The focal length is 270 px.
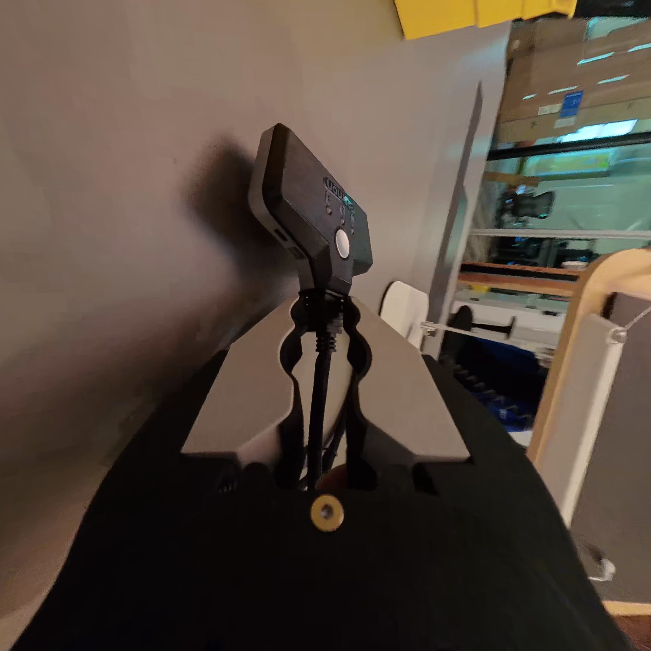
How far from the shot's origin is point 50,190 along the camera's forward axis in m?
0.077

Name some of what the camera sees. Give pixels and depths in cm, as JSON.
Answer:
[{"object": "black HDMI switch", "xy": [310, 211], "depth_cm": 11.3}, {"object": "white button", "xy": [342, 243], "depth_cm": 13.3}]

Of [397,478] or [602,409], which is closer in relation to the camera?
[397,478]

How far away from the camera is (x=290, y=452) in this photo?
7.6cm

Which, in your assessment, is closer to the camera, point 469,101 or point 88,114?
point 88,114

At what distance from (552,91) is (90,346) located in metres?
4.106

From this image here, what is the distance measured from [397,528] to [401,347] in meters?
0.058

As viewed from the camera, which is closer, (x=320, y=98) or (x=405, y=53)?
(x=320, y=98)

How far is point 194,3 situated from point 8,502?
174 mm

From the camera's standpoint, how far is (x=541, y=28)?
2769mm

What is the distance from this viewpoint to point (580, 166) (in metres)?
4.326

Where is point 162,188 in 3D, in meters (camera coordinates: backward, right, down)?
(-0.099, -0.059, -0.050)

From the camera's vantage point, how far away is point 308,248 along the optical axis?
11.6cm

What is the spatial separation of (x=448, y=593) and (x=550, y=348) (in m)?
4.401

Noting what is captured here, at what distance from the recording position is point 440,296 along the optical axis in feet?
1.596

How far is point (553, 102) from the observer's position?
263.9cm

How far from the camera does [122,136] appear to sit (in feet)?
0.285

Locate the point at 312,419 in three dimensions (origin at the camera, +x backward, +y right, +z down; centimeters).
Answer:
(-12.6, -0.6, 4.3)
